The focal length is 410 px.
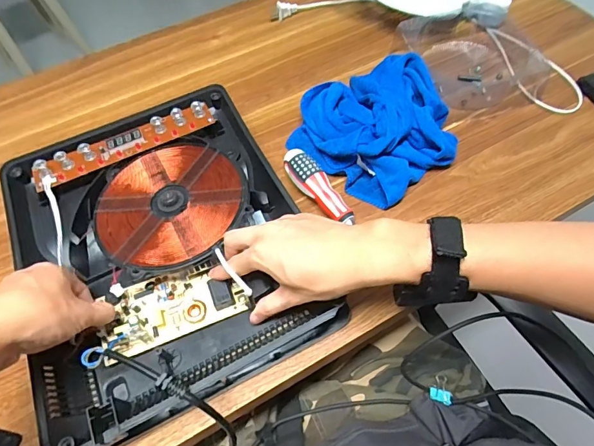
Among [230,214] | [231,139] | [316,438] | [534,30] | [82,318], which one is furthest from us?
[534,30]

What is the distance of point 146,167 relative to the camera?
1.535ft

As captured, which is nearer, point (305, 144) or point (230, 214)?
point (230, 214)

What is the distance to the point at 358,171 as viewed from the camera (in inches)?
19.80

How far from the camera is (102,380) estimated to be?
391 millimetres

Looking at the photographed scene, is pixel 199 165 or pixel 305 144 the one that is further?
pixel 305 144

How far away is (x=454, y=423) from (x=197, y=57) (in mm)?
622

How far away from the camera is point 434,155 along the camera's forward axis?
0.490 meters

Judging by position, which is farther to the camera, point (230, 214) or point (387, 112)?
point (387, 112)

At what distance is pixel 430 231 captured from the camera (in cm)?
31.5

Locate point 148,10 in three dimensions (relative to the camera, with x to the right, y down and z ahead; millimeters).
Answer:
(-688, -987, 1957)

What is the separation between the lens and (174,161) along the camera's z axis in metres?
0.466

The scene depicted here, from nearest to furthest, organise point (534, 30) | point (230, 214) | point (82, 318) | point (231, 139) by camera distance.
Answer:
point (82, 318), point (230, 214), point (231, 139), point (534, 30)

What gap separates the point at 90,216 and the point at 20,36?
2.128 m

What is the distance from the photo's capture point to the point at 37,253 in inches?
17.66

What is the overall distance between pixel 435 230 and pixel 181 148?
12.05 inches

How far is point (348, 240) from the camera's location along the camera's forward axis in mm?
329

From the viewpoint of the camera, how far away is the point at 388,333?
0.541 m

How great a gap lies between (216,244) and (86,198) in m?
0.163

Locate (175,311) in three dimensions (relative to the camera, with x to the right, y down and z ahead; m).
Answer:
(-0.118, 0.087, 0.410)

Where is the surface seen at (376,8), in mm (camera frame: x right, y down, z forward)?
(137, -370, 700)

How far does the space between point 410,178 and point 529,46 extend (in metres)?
0.343

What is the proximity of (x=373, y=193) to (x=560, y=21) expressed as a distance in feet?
1.568
